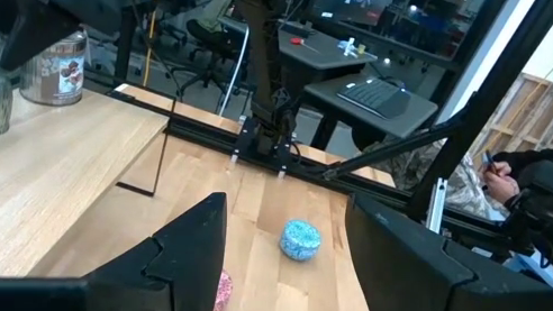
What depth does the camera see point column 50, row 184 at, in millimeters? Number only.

338

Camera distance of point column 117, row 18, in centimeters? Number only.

31

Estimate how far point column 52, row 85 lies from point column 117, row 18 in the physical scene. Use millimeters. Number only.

194

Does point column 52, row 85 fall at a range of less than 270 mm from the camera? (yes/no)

no

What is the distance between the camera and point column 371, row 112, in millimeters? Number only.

1160

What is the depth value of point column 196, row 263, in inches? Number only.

3

